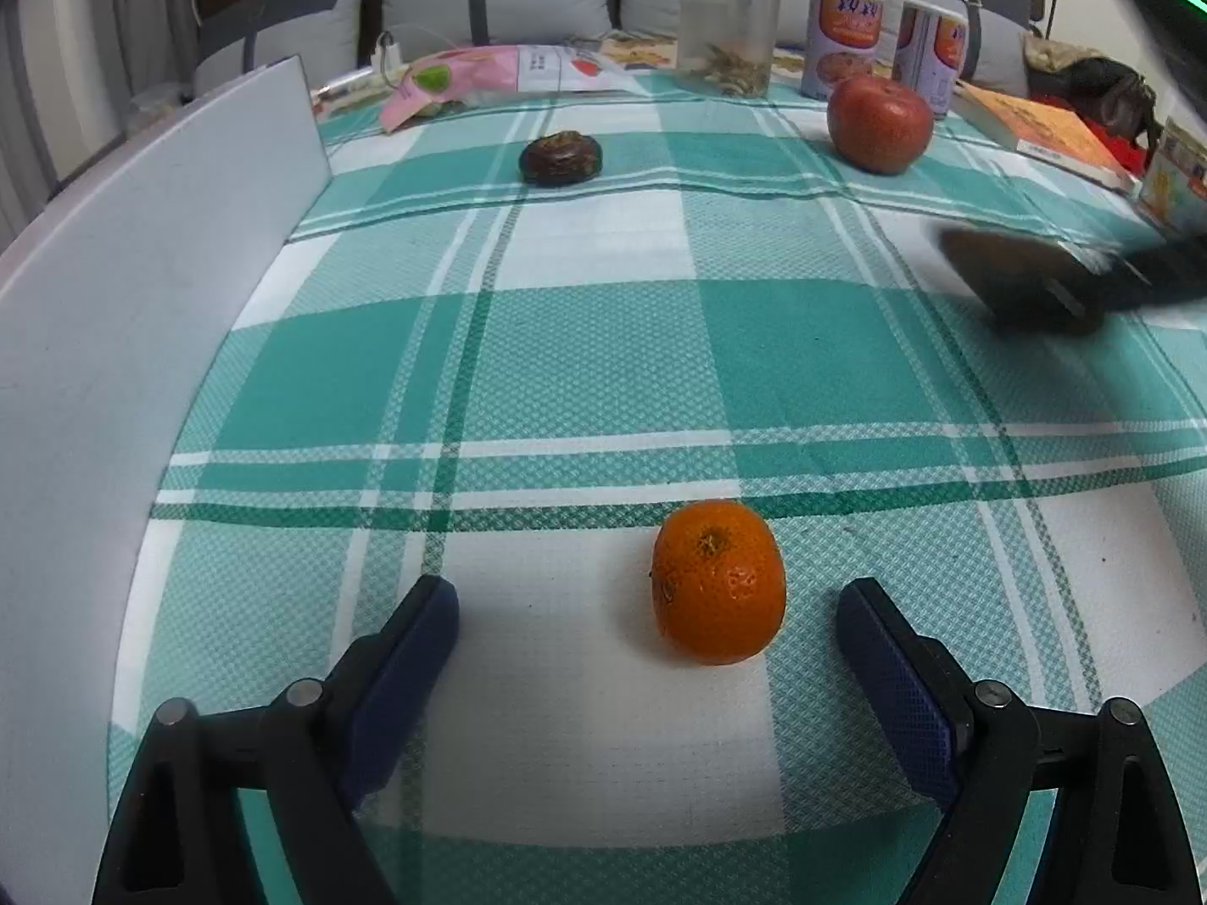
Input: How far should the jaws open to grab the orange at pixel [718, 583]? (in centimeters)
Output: 2.5
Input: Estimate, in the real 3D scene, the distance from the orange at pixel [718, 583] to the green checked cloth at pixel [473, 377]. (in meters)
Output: 0.108
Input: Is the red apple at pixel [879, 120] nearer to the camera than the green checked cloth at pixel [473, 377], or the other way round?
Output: green checked cloth
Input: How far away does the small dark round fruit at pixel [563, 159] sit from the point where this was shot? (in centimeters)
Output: 23.5
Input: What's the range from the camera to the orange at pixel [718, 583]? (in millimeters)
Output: 89
